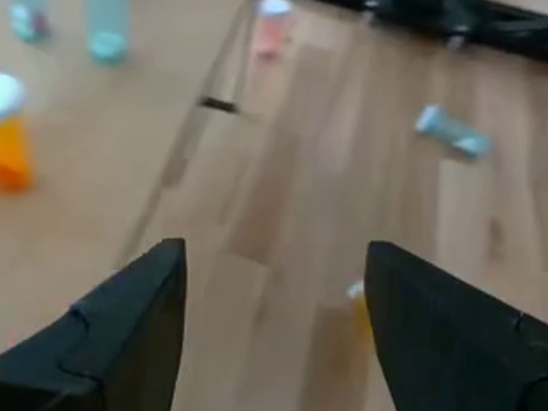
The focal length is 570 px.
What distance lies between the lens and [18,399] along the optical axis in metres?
0.037

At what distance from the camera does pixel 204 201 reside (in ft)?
1.536

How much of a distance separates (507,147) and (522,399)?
55.4 cm

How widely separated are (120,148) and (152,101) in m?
0.042

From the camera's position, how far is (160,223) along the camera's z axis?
0.448 m

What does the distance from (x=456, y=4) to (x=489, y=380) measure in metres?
0.667

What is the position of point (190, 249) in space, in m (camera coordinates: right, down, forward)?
(-0.066, 0.034, 0.439)

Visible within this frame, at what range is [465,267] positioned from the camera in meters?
0.478

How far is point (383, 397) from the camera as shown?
1.313 ft

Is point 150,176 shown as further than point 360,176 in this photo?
No

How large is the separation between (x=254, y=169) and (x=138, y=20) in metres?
0.177

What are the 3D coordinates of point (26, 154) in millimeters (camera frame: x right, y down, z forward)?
(-119, -25, 262)

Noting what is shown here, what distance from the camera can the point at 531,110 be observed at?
0.613 m

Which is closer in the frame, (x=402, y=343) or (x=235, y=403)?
(x=402, y=343)

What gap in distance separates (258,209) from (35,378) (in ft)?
1.368

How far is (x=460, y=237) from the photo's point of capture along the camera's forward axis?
1.625 feet

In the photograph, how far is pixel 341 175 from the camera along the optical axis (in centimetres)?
51.2

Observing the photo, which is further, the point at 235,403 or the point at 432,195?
the point at 432,195

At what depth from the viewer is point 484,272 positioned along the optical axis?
18.86 inches

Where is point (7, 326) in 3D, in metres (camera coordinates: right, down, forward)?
(-0.111, 0.050, 0.230)

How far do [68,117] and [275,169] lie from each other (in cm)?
23.0

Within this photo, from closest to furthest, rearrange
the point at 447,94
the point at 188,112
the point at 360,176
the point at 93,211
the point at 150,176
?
the point at 93,211
the point at 150,176
the point at 188,112
the point at 360,176
the point at 447,94

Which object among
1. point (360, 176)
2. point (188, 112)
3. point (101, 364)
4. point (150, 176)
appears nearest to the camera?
point (101, 364)
